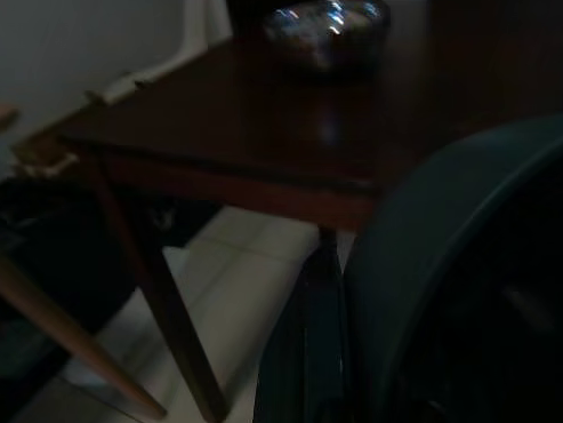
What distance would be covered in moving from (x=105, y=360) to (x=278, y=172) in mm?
645

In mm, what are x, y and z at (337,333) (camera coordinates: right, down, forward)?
(9, 19, 73)

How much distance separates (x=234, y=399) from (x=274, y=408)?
3.091 ft

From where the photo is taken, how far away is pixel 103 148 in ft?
1.66

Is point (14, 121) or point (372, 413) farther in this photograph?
point (14, 121)

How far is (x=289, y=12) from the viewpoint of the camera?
615mm

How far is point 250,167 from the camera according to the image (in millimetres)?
398

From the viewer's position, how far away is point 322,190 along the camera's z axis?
1.181 feet

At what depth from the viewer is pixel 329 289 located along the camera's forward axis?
83 millimetres

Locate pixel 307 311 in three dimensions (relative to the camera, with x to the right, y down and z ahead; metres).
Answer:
(0.004, 0.017, 0.078)

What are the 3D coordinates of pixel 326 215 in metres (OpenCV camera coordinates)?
(0.036, 0.003, 0.370)

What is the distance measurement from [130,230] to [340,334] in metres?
0.58

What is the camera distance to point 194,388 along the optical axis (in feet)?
2.71

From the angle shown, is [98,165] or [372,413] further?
[98,165]

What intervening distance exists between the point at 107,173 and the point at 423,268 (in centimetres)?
50.2

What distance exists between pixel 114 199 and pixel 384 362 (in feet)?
1.80

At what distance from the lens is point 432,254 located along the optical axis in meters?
0.07

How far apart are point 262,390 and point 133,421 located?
0.99 meters

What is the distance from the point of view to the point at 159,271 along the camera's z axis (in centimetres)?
68.1

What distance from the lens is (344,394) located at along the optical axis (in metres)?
0.07
